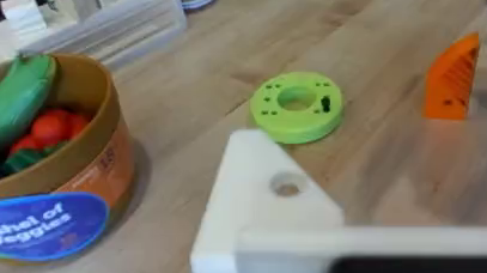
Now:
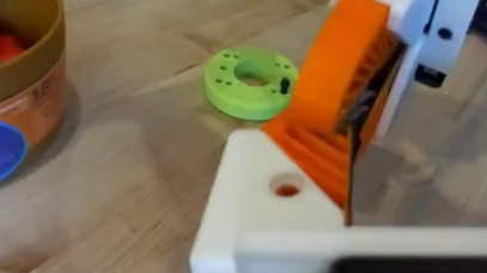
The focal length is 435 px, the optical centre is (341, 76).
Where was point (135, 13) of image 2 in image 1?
[185, 65]
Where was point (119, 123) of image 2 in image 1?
[184, 170]
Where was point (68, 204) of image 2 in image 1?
[152, 251]
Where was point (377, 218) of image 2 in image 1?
[437, 217]
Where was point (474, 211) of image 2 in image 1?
out of view
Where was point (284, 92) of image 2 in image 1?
[326, 111]
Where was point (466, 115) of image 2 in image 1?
out of view
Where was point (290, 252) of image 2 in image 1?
on the gripper
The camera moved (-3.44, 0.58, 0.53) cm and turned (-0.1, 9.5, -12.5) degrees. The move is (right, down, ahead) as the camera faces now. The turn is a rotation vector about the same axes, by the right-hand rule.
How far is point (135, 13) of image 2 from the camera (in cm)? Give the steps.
Same point in image 1: (185, 65)
Lens distortion: small
Without the rotation = (185, 65) rotated by (0.1, -9.5, 12.5) degrees = (105, 19)
Shift in x = 105 − 135 = -30 px
Pixels from centre = 105 − 341 = -236 px
Depth = (focal length × move right − pixels from centre × move ahead) / shift = (435 × (-3.44) − (-236) × 0.53) / (-30) = (-1496.4 − (-125.08)) / (-30) = -1371.32 / (-30) = 45.7 cm
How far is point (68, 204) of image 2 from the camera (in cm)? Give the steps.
Same point in image 1: (152, 251)
Lens distortion: small
Without the rotation = (152, 251) rotated by (0.1, -9.5, 12.5) degrees = (21, 210)
Shift in x = 21 − 68 = -47 px
Pixels from centre = 21 − 341 = -320 px
Depth = (focal length × move right − pixels from centre × move ahead) / shift = (435 × (-3.44) − (-320) × 0.53) / (-47) = (-1496.4 − (-169.6)) / (-47) = -1326.8 / (-47) = 28.2 cm
